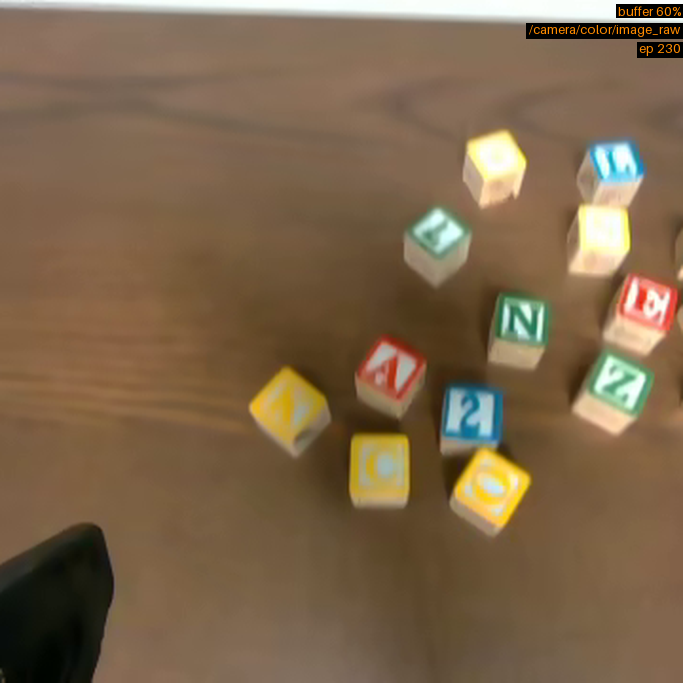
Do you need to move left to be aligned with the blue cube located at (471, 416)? no
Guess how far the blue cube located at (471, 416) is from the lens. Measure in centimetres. 32.2cm
